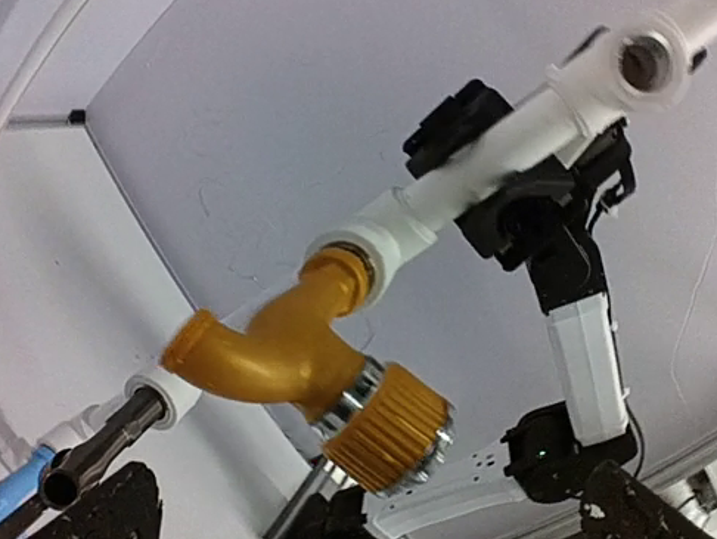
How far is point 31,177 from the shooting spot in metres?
0.630

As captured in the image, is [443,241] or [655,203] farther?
[443,241]

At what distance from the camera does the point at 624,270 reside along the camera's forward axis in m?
0.592

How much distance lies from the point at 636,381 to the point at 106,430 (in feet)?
2.144

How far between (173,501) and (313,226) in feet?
1.383

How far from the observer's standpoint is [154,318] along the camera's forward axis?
2.304ft

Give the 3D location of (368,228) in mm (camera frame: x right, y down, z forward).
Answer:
(4, -18, 218)

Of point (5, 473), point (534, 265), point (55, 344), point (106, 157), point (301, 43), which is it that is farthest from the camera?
point (106, 157)

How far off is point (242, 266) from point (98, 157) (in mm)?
329

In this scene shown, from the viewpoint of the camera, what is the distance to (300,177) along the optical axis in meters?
0.709

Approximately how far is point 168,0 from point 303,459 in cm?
77.7

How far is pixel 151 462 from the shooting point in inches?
21.93

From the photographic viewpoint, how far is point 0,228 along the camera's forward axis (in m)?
0.545

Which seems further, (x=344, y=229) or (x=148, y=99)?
(x=148, y=99)

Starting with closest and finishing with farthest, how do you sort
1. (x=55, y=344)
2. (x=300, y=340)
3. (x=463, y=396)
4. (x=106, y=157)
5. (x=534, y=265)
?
(x=300, y=340) < (x=534, y=265) < (x=55, y=344) < (x=463, y=396) < (x=106, y=157)

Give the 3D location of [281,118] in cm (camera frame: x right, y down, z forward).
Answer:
(-11.3, -21.6, 69.6)

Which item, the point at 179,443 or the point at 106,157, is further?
the point at 106,157

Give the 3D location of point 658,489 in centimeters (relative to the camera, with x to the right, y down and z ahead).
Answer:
(44.8, 34.1, 61.9)

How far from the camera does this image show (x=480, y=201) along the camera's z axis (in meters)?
0.225

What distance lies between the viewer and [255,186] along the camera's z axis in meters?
0.734

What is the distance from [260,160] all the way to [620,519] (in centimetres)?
70.4

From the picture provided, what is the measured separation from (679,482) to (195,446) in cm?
70.3

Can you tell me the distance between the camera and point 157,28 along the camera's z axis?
0.724 m
